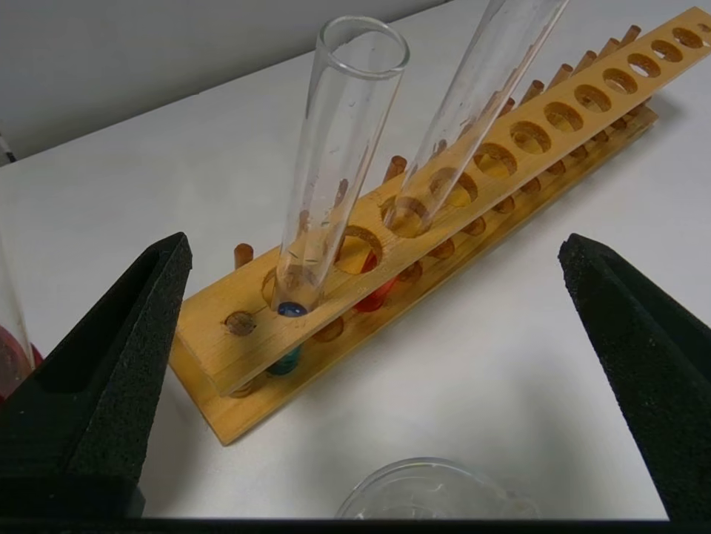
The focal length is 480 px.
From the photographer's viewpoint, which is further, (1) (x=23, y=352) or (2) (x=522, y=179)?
(2) (x=522, y=179)

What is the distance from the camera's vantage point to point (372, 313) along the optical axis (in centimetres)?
26.1

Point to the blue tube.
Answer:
(333,163)

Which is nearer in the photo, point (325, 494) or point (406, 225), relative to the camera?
point (406, 225)

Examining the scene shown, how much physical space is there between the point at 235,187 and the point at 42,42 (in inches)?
5.18

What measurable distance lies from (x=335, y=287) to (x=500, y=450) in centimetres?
13.5

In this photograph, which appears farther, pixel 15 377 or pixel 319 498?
pixel 319 498

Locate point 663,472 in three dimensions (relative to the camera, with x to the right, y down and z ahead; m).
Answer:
(0.054, 0.036, 0.085)

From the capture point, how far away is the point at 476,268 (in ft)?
0.993

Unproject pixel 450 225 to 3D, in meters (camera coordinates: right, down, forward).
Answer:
(0.040, -0.018, 0.203)

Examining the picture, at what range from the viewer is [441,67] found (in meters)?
0.406

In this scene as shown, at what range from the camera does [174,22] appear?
0.984 ft

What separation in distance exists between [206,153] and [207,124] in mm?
27

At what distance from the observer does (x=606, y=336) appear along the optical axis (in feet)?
0.342

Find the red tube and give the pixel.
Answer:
[376,295]

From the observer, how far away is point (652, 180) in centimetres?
37.3

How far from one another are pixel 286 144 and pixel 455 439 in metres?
0.217

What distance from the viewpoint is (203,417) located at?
228mm

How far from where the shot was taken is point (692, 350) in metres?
0.086
